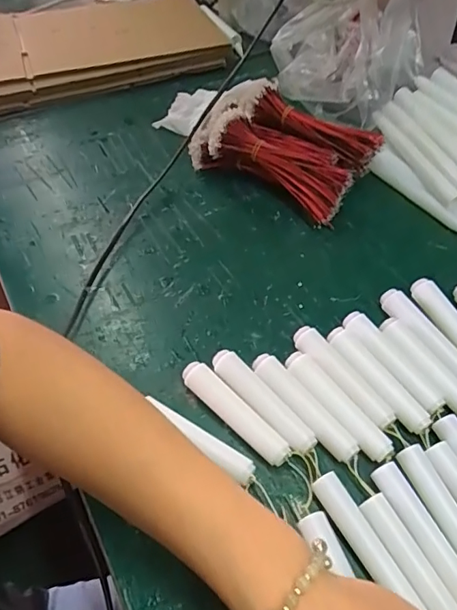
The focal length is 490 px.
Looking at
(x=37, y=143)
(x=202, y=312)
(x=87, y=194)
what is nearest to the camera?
(x=202, y=312)

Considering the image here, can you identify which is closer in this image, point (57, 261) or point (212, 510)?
point (212, 510)

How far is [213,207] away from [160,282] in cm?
10.5

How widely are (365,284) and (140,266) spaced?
19.5 cm

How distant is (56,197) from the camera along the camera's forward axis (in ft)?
1.63

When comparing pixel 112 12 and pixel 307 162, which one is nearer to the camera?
pixel 307 162

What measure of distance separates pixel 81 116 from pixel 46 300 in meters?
0.28

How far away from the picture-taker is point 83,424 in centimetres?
24.3

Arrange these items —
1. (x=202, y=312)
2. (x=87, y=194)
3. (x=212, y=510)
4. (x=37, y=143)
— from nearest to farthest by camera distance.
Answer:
(x=212, y=510)
(x=202, y=312)
(x=87, y=194)
(x=37, y=143)

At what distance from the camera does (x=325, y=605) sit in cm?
20.8

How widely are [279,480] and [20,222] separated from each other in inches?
13.48

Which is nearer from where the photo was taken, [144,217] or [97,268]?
[97,268]

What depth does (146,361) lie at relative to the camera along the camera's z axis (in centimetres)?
36.7

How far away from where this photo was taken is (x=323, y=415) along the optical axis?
1.050ft

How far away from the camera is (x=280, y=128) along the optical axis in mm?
486

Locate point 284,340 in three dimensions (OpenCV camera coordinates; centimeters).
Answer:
(4.2, 2.7, 37.1)

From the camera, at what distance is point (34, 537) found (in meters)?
1.55

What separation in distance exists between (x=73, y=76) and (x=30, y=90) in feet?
0.18

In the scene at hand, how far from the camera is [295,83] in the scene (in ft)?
1.74

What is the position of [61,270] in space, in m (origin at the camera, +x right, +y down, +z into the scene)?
(-0.148, -0.030, 0.431)

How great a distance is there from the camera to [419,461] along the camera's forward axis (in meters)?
0.30

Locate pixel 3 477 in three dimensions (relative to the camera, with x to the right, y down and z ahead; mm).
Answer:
(-436, 335, 944)
